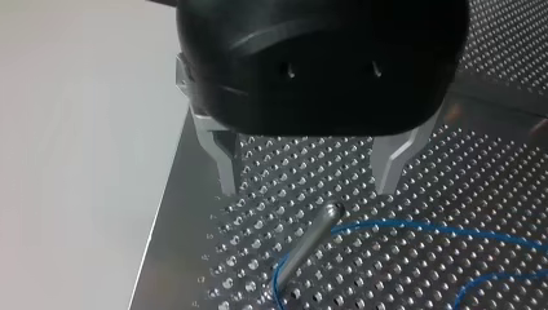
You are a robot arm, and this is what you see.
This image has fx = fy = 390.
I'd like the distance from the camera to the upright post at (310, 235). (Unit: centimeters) around 24.2 cm
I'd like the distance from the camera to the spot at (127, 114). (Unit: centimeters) around 41.9 cm
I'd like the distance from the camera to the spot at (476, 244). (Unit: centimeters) around 42.3 cm
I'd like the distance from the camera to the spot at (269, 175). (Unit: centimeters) around 40.8 cm
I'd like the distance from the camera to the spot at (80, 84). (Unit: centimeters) around 43.4 cm
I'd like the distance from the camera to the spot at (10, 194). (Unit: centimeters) around 34.0 cm
